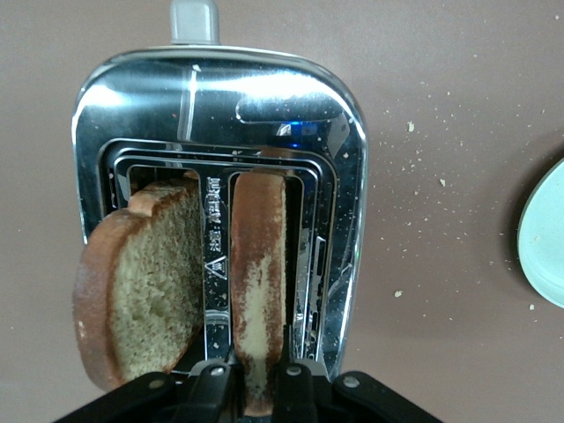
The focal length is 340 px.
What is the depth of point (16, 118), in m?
0.345
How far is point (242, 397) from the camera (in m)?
0.132
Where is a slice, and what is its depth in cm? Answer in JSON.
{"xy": [257, 275], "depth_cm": 12.4}
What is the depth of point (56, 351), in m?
0.448
